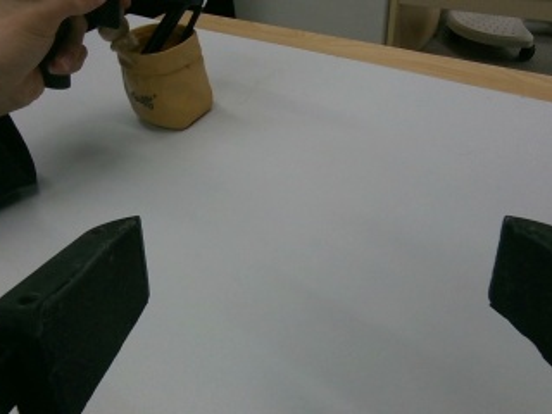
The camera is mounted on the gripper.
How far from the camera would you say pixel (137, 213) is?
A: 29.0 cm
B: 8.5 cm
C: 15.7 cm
A
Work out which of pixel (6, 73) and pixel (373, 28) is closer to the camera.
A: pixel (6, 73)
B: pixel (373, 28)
A
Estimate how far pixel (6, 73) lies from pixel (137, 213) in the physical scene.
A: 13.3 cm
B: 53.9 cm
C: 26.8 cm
A
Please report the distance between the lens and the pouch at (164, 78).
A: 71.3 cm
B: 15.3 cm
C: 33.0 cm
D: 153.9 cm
C
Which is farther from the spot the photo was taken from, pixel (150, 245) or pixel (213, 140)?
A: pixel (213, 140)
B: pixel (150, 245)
A
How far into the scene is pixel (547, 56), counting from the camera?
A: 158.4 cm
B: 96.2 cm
A
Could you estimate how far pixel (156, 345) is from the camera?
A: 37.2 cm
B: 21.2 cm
B
